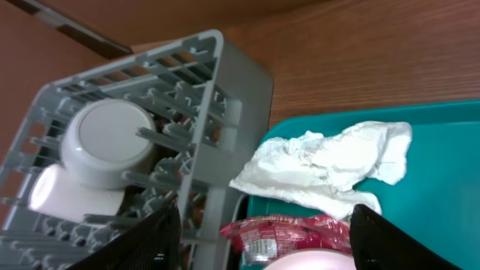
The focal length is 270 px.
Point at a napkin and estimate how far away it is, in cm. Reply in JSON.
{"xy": [334, 166], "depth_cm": 24.8}
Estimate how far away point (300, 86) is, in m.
0.344
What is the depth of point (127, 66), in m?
0.395
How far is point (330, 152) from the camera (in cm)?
25.6
